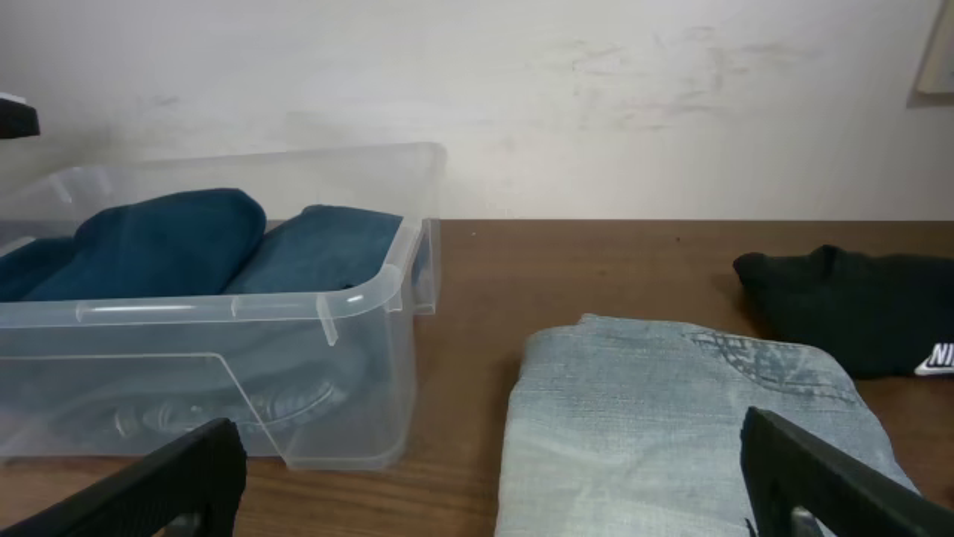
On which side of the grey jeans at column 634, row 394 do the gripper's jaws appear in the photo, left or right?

left

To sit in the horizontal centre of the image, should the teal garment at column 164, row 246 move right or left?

right

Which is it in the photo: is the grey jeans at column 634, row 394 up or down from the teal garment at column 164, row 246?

down

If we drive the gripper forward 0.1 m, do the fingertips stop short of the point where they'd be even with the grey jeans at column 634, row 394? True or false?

true

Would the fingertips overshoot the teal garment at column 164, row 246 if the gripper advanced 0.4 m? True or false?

true

